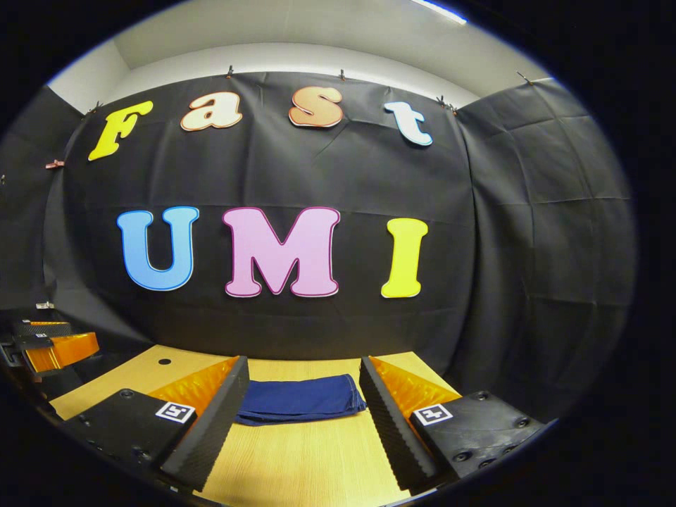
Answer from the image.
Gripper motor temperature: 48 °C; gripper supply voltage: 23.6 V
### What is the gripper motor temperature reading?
The gripper motor temperature is 48 °C.

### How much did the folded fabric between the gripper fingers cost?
The photo can't show what the fabric cost, so I can't tell.

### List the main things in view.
Gripper fingers, folded cloth, wooden table, colourful letters, black curtains

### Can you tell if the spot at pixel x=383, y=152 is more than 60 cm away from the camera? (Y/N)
Y

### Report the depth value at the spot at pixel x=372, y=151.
71.7 cm or so.

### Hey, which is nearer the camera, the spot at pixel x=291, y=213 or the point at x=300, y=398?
Looks like the point at x=300, y=398.

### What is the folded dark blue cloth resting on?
The wooden table

